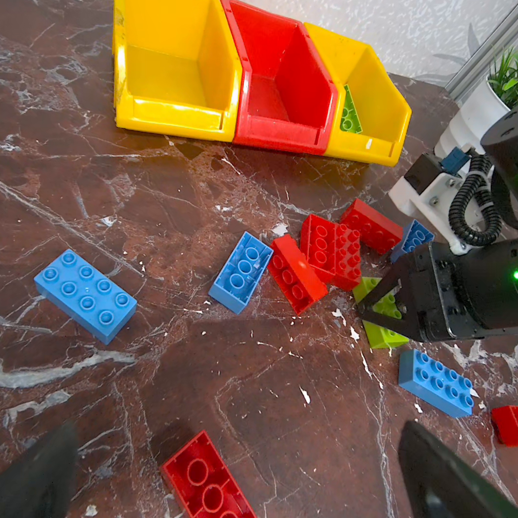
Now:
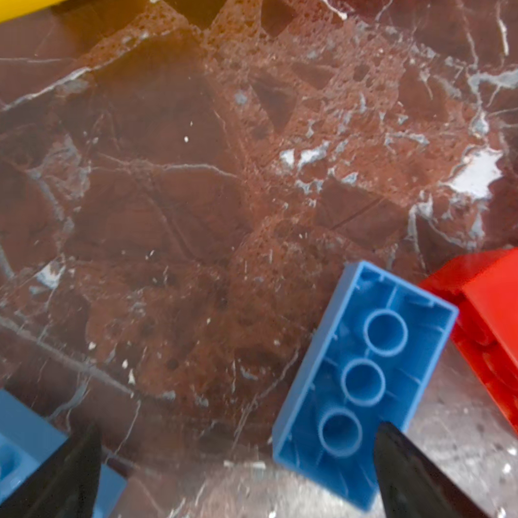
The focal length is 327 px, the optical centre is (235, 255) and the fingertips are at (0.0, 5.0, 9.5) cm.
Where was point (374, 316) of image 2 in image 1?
[248, 248]
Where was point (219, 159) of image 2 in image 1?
[191, 200]
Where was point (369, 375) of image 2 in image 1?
[247, 266]
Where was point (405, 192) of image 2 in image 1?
[258, 228]
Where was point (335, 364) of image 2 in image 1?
[236, 261]
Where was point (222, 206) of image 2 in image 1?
[191, 215]
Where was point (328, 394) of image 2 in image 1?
[234, 269]
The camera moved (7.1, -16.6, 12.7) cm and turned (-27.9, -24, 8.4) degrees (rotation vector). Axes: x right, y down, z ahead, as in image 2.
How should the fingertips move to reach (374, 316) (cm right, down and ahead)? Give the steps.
Same point in image 1: (248, 248)
Lens distortion: small
With the camera's turn undone = (248, 248) rotated by (27.9, 24, -8.4) degrees = (398, 43)
Disparity in y = 43 − 316 = -273 px
Pixels from centre = 43 − 255 = -212 px
Depth = (focal length × move down − pixels from centre × move ahead) ÷ disparity = (327 × (-16.6) − (-212) × 12.7) ÷ (-273) = (-5428.2 − (-2692.4)) ÷ (-273) = -2735.8 ÷ (-273) = 10.0 cm
Right of the camera ≈ 4.2 cm
Down from the camera ≈ 1.7 cm
Offset = (right, down, depth) − fingertips = (4.2, 1.7, 10.0) − (0.0, 5.0, 9.5) = (4.2, -3.3, 0.5) cm
Between the fingers? no
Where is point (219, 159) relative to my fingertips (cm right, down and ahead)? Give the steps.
Same point in image 1: (191, 200)
Lens distortion: small
With the camera's turn undone = (191, 200) rotated by (27.9, 24, -8.4) degrees = (315, -4)
Disparity in y = -4 − 159 = -163 px
Pixels from centre = -4 − 255 = -259 px
Depth = (focal length × move down − pixels from centre × move ahead) ÷ disparity = (327 × (-16.6) − (-259) × 12.7) ÷ (-163) = (-5428.2 − (-3289.3)) ÷ (-163) = -2138.9 ÷ (-163) = 13.1 cm
Right of the camera ≈ -0.7 cm
Down from the camera ≈ -3.6 cm
Offset = (right, down, depth) − fingertips = (-0.7, -3.6, 13.1) − (0.0, 5.0, 9.5) = (-0.7, -8.6, 3.6) cm
Between the fingers? no
